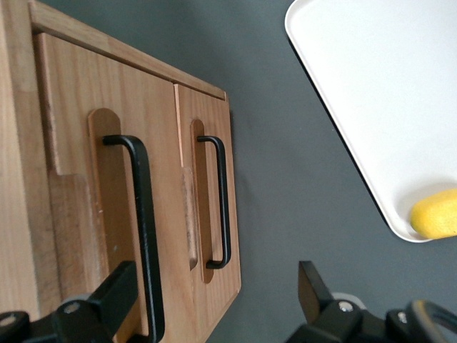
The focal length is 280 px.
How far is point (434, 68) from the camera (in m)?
0.35
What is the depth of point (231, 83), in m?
0.46
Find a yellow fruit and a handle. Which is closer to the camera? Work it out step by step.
Yellow fruit: pixel (433, 214), depth ≈ 33.3 cm
Handle: pixel (136, 146), depth ≈ 20.0 cm
Comparison: 20.0 < 33.3
Closer to the camera: handle
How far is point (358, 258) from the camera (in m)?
0.41
